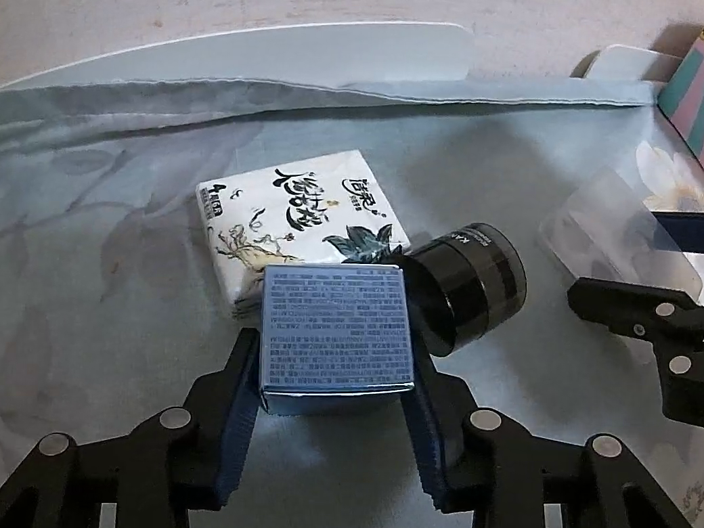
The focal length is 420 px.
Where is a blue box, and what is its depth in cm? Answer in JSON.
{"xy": [336, 337], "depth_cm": 10.0}
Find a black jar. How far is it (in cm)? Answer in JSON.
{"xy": [470, 290], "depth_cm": 12.1}
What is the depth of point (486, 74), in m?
0.221
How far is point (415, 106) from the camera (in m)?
0.208
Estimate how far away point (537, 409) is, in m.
0.139
